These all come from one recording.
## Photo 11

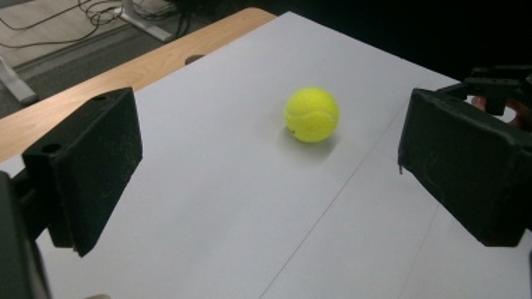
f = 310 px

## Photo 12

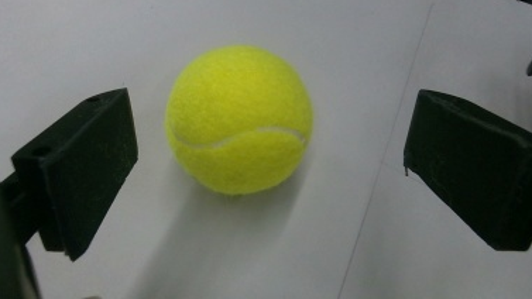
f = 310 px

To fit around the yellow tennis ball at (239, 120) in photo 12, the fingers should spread 6cm.
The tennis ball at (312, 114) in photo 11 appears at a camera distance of 35cm.
